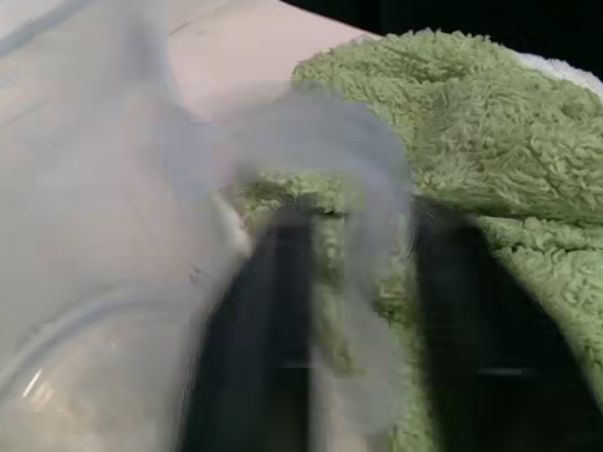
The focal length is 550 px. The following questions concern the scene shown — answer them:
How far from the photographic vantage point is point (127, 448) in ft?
0.465

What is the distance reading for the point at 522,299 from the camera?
79 millimetres

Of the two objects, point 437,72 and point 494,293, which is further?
point 437,72

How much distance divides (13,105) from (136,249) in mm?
144

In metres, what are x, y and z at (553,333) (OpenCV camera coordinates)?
(0.034, 0.014, 0.074)

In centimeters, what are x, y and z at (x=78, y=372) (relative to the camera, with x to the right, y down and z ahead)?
(-6.5, 4.2, 15.9)

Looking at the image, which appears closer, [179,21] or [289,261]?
[289,261]

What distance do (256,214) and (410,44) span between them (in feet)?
0.245

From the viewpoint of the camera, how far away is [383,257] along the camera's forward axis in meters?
0.099

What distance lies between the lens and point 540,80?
12.6 centimetres

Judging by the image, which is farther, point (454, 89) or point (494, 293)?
point (454, 89)

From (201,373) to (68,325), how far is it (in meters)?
0.122

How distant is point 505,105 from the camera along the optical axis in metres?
0.116

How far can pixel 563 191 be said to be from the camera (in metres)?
0.098

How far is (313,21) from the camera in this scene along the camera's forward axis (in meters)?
0.276

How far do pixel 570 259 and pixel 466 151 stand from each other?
0.097 ft

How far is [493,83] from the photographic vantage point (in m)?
0.124

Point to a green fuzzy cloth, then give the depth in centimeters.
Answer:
(549, 191), 9.8 centimeters
